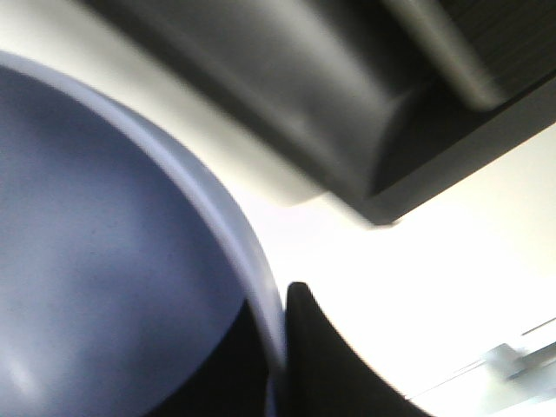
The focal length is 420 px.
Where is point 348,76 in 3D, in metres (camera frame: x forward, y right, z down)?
(0.331, 0.052, -0.096)

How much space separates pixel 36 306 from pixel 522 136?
286mm

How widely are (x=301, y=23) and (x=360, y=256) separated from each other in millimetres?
298

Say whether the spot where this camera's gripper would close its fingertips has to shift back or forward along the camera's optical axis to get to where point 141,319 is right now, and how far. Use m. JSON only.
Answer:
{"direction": "forward", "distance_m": 0.033}

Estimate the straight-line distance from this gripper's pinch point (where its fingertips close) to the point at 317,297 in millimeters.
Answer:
447

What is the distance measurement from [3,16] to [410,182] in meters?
0.302

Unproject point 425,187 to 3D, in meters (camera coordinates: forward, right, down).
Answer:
(0.308, 0.104, -0.009)

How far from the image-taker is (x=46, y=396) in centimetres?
15.6

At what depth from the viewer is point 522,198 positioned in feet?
1.605

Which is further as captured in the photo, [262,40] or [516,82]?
[262,40]

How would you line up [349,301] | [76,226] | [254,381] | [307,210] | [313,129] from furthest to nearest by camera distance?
[349,301] > [307,210] > [313,129] > [76,226] > [254,381]

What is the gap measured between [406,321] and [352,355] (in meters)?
0.592

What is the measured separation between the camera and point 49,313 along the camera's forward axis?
0.528ft

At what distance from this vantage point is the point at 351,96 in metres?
0.336

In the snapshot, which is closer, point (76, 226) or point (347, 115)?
point (76, 226)

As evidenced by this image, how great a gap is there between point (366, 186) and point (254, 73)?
12.3 cm

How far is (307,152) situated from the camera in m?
0.319

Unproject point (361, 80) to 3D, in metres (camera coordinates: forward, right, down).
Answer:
(0.337, 0.063, -0.094)

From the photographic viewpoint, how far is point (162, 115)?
0.355 meters

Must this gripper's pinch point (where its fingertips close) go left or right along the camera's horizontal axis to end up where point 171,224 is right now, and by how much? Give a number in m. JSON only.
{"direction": "left", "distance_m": 0.036}

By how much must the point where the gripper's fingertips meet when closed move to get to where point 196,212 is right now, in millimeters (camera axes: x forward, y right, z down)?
(11, -26, -28)

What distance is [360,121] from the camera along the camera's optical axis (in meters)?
0.342

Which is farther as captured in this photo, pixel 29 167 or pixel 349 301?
pixel 349 301

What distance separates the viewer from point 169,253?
0.470ft

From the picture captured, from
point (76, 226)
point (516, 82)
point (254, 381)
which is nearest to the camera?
point (254, 381)

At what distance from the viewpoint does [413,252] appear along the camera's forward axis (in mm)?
525

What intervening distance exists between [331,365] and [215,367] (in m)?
0.020
